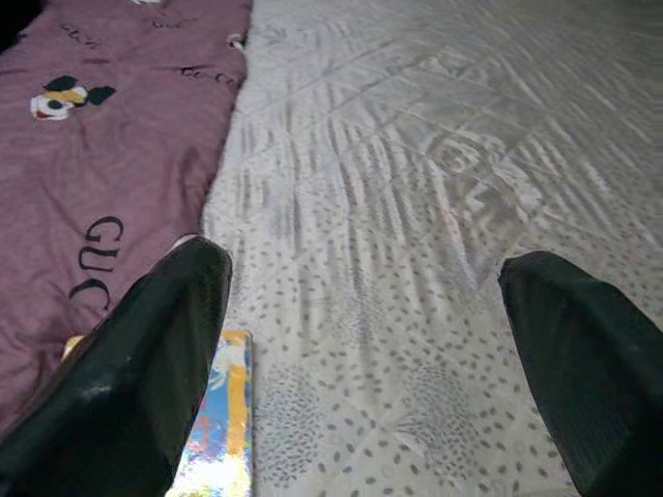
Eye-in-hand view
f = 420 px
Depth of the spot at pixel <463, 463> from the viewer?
14.5in
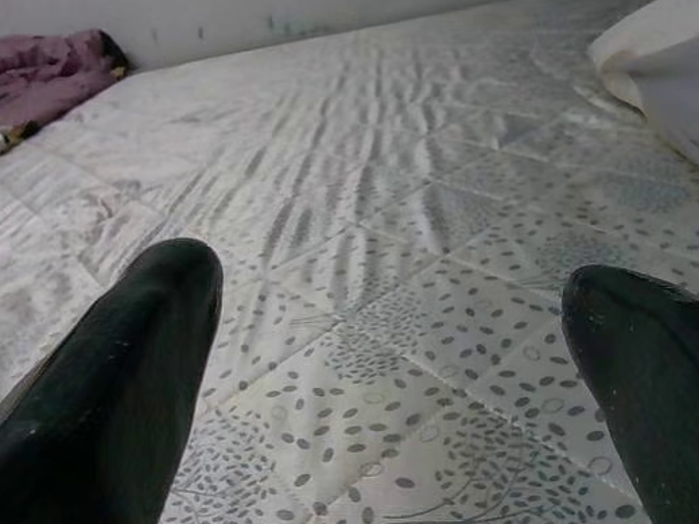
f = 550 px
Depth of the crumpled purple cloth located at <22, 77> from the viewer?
54.9in
